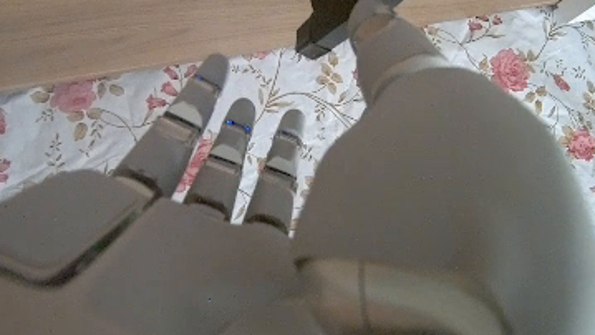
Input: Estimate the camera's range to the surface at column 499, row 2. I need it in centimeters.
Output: 64.9
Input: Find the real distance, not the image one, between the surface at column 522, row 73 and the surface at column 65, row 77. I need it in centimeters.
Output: 77.3
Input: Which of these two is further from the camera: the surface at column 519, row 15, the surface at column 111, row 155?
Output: surface at column 519, row 15
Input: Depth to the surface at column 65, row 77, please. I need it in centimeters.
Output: 51.3
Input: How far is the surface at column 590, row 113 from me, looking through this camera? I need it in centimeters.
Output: 70.0
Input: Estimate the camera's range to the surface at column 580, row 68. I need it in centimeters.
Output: 71.5
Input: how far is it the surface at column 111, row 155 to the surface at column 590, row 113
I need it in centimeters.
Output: 85.4
